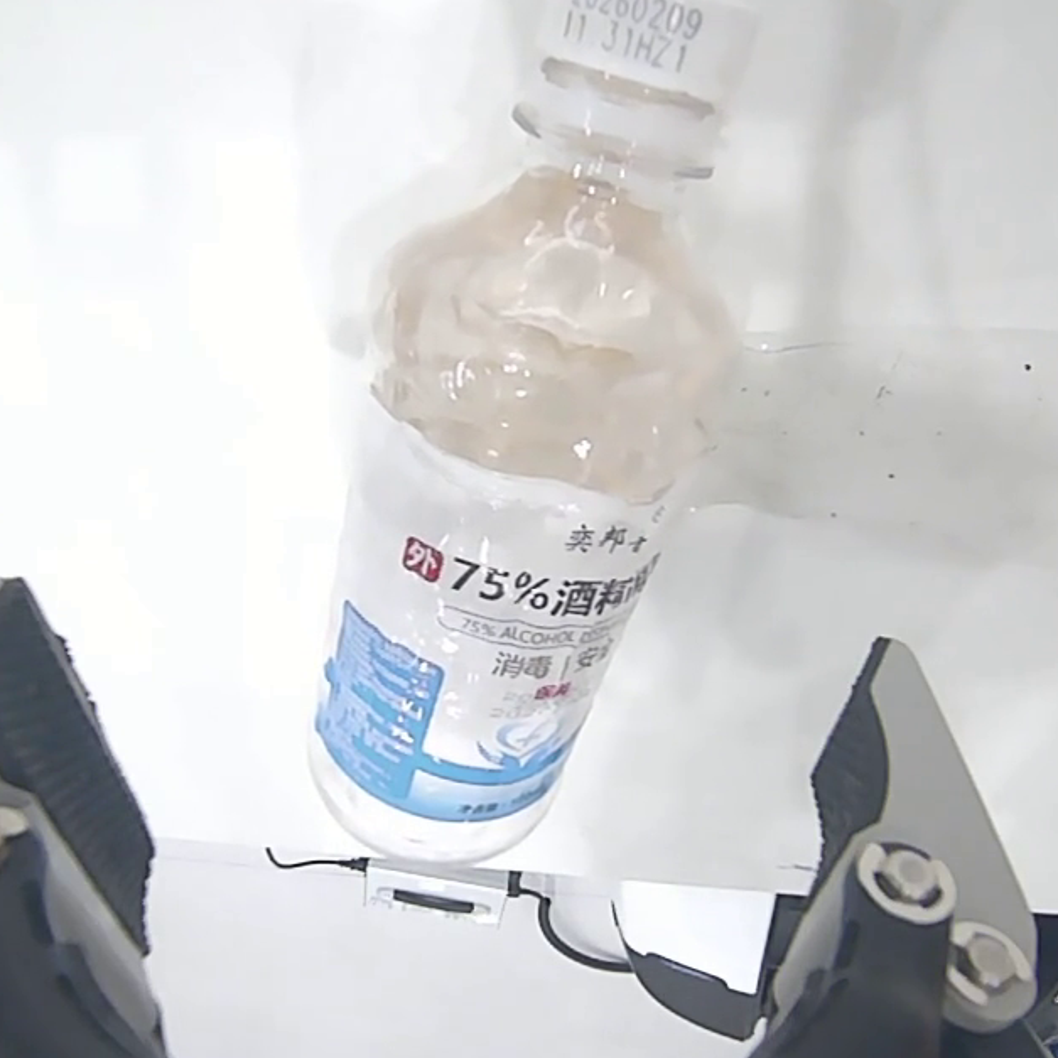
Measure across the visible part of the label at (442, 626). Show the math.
True span ≈ 5.4 cm
Opposite edges: (337, 593), (601, 676)
Span in pixels = √((601 - 337)² + (676 - 593)²) = 277 px
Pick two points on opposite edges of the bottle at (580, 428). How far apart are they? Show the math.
True span ≈ 5.8 cm
Opposite edges: (372, 380), (701, 457)
Span in pixels = √((701 - 372)² + (457 - 380)²) = 338 px
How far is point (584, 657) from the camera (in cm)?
15.5
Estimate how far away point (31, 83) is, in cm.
15.1
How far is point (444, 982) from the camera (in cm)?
168.2
